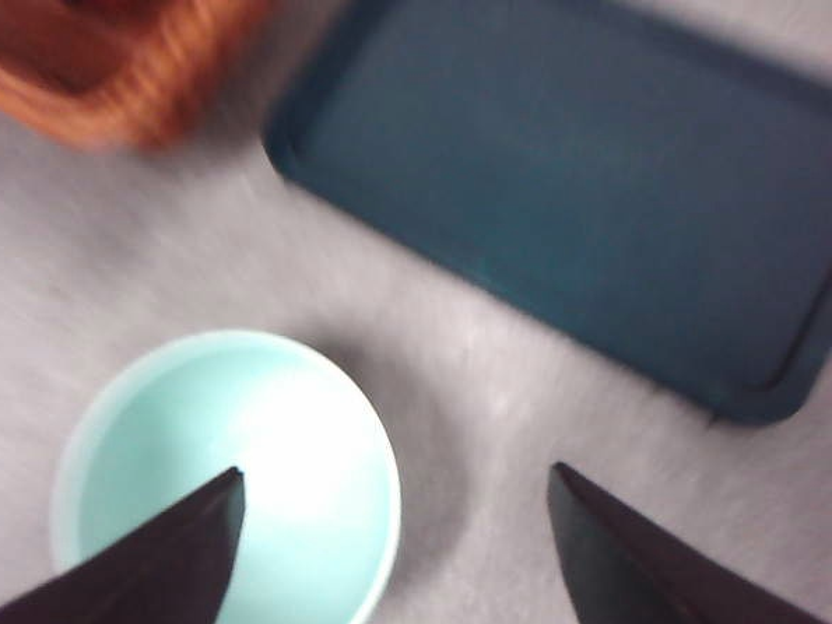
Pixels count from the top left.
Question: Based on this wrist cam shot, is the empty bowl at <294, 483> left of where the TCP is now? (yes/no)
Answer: yes

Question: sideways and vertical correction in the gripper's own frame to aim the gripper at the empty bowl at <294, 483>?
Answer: left: 4.4cm / down: 8.6cm

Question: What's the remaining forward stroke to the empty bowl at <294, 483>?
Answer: 12.6cm

